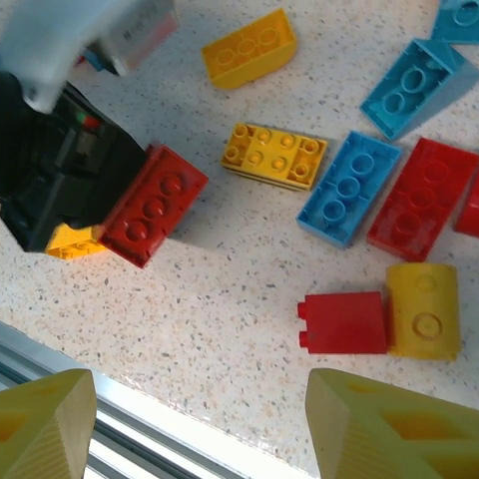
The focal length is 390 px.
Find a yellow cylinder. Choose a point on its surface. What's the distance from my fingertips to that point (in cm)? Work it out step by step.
Where the fingertips would meet: at (199, 388), depth ≈ 9.3 cm
Yellow cylinder: at (424, 329), depth ≈ 18.8 cm
Ahead = object depth - fingertip depth = 18.8 - 9.3 = 9.5 cm
Right of the fingertips ≈ 11.1 cm
Down from the fingertips ≈ 0.7 cm
Straight-line distance = sqrt(ahead^2 + right^2 + down^2) = sqrt(9.5^2 + 11.1^2 + 0.7^2) = 14.6 cm
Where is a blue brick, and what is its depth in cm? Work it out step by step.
Position in the image: (333, 214)
Edge pixels: (320, 236), (375, 139)
Apparent size = sqrt((375 - 320)^2 + (236 - 139)^2) = 112 px
Real size ≈ 6.5 cm
Depth = focal length * real size / apparent size = 390 * 6.5 / 112 = 22.6 cm
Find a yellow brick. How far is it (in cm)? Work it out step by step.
Position in the image: (275, 157)
Edge pixels: (227, 144), (318, 167)
Apparent size = sqrt((318 - 227)^2 + (167 - 144)^2) = 94 px
Real size ≈ 6.2 cm
Depth = focal length * real size / apparent size = 390 * 6.2 / 94 = 25.7 cm
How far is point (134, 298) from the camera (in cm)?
28.5
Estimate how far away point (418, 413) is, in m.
0.069
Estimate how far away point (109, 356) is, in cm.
28.2
